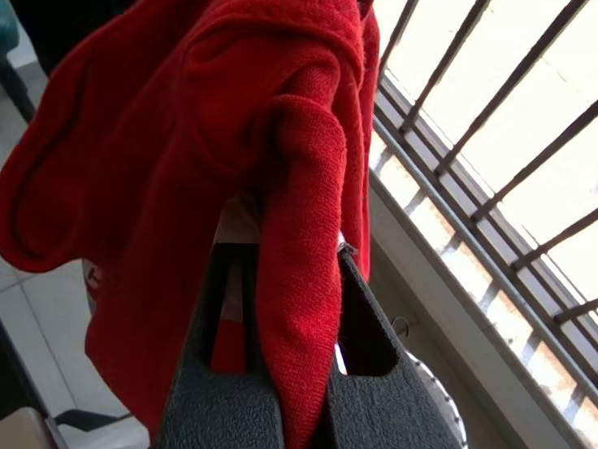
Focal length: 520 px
What's the depth of the surface at (90, 438) in this frame? Report lengths in cm. Round it. Write numbers in words.

Ninety-five centimetres

How far away from the viewer does the surface at (162, 186) sit? Report lengths in cm. Round it. Write numbers in words.

Thirteen centimetres

Let me check the distance from the surface at (73, 238) to the surface at (1, 442). Report lengths in cm. Round it. Write numbers in words.

Thirty-three centimetres

Is the surface at (73, 238) set back farther from the camera than the surface at (198, 235)?

Yep

Could you check if the surface at (155, 281) is closer to the camera than 30 centimetres?

Yep

Which one is closer to the lens, the surface at (125, 261) or the surface at (1, 442), in this image?

The surface at (125, 261)

